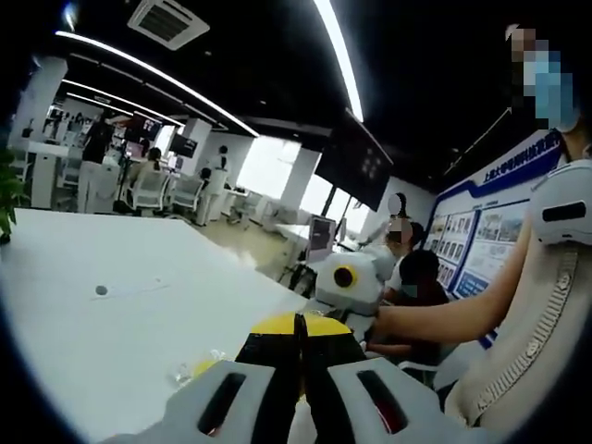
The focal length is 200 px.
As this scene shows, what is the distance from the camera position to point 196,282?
23.53 inches

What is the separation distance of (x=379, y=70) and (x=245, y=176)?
4.745 m

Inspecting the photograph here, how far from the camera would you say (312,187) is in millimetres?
5125

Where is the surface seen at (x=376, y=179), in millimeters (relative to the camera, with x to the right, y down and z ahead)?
(452, -252, 1071)

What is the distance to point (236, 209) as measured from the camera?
4.696 meters

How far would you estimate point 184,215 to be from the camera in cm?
332.1

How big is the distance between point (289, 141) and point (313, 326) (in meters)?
5.838

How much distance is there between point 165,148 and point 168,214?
12.589 ft

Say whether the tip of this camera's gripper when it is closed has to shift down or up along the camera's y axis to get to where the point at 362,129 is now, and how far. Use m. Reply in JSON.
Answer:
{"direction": "up", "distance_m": 0.506}

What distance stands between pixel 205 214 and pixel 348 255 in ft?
12.180

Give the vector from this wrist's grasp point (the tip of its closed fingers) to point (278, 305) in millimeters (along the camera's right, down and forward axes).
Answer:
(-76, 258, 559)

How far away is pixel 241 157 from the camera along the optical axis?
18.268 ft

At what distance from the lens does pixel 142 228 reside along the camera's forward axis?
29.33 inches

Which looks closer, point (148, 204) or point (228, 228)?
point (148, 204)

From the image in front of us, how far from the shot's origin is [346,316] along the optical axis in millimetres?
209

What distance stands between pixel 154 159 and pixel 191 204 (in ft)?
3.731

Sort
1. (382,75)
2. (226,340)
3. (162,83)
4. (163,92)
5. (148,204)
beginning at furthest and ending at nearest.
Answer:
(163,92) > (162,83) > (148,204) > (382,75) > (226,340)

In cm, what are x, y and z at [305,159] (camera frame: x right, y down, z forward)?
(16.2, -175.1, 523.5)

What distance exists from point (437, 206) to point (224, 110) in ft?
17.888

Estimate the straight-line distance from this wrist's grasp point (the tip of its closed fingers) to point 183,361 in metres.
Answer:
0.378

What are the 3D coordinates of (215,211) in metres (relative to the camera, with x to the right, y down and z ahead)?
(-1.795, -0.244, 3.880)

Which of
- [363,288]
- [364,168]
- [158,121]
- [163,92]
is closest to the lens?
[363,288]

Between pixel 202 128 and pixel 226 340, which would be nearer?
pixel 226 340

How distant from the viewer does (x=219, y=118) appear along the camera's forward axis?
205.67 inches

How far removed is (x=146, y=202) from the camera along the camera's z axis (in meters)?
2.011

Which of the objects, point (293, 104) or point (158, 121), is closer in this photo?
point (158, 121)

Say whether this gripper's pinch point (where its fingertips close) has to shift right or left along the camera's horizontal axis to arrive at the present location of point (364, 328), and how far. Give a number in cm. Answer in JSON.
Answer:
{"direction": "right", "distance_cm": 7.3}
